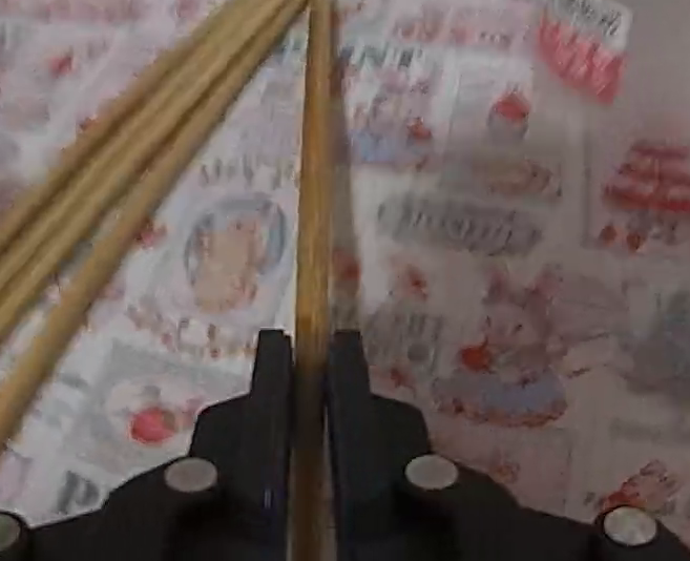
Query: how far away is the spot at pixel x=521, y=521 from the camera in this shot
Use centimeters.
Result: 6.9
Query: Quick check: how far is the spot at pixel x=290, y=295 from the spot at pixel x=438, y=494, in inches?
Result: 3.8
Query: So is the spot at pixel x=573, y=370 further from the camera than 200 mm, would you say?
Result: No
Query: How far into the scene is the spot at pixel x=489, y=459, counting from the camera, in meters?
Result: 0.138
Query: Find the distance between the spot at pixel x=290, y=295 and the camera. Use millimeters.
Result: 166
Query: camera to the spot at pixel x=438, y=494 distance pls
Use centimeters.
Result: 7.4
